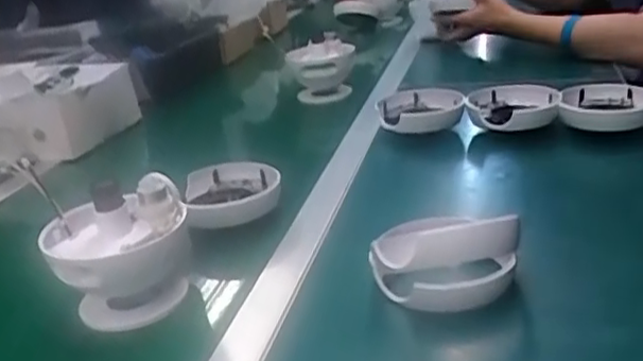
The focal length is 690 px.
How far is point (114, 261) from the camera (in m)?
0.531
